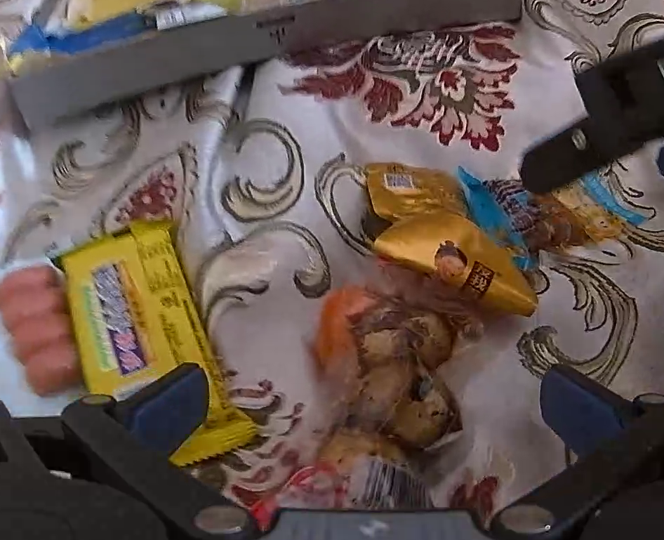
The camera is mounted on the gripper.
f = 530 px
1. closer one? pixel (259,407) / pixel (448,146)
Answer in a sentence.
Checking pixel (259,407) against pixel (448,146), the one with less depth is pixel (259,407).
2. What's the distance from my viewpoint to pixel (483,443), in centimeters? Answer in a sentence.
In camera coordinates, pixel (483,443) has a depth of 15.4 centimetres.
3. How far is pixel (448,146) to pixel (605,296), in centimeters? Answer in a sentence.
The real-world distance between pixel (448,146) and pixel (605,296) is approximately 12.2 centimetres.
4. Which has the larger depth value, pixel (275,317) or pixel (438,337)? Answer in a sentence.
From the camera's viewpoint, the farther of pixel (275,317) and pixel (438,337) is pixel (275,317).
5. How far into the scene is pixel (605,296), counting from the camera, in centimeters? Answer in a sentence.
The camera sees pixel (605,296) at a depth of 19.5 centimetres.
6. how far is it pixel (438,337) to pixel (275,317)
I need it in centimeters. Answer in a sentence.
Between pixel (438,337) and pixel (275,317), the distance is 7.5 centimetres.
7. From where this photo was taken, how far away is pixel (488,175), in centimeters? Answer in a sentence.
Along the camera's viewing axis, pixel (488,175) is 26.5 centimetres out.
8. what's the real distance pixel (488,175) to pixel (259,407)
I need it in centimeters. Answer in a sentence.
Measured in 3D, the distance from pixel (488,175) to pixel (259,407) is 16.8 centimetres.
